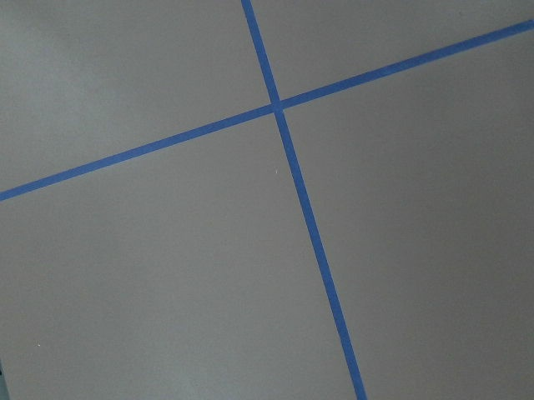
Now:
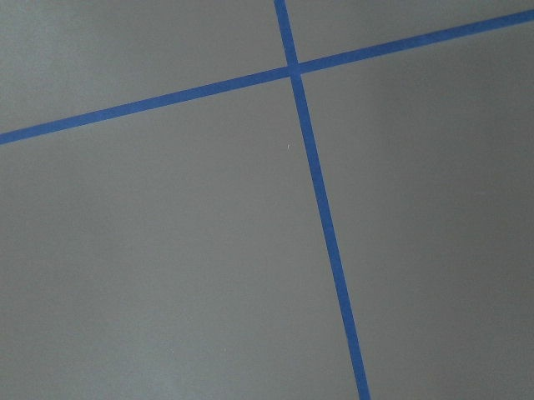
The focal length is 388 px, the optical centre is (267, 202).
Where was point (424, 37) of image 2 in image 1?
[386, 69]
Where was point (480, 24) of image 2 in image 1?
[435, 53]
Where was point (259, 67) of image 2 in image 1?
[248, 107]
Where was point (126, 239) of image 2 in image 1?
[145, 259]
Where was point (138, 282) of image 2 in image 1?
[157, 295]
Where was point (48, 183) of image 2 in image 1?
[81, 216]
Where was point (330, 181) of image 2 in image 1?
[315, 198]
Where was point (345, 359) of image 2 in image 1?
[340, 356]
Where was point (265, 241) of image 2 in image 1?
[262, 254]
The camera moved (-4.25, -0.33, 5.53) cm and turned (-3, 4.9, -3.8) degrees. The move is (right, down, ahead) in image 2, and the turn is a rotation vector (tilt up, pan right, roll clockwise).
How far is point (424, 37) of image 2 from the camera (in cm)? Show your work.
Match in image 1: (386, 69)
Lens distortion: small
With the camera's turn undone = (386, 69) rotated by (3, -4.9, 3.8) degrees = (362, 56)
Parallax in x = 362 - 424 = -62 px
Pixels from centre = 362 - 267 = 95 px
Depth = (focal length × move right - pixels from centre × move ahead) / parallax = (388 × (-4.25) - 95 × 5.53) / (-62) = (-1649 - 525.35) / (-62) = -2174.35 / (-62) = 35.1 cm
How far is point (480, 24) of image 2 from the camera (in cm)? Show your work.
Match in image 1: (435, 53)
Lens distortion: small
With the camera's turn undone = (435, 53) rotated by (3, -4.9, 3.8) degrees = (410, 45)
Parallax in x = 410 - 480 = -70 px
Pixels from centre = 410 - 267 = 143 px
Depth = (focal length × move right - pixels from centre × move ahead) / parallax = (388 × (-4.25) - 143 × 5.53) / (-70) = (-1649 - 790.79) / (-70) = -2439.79 / (-70) = 34.9 cm
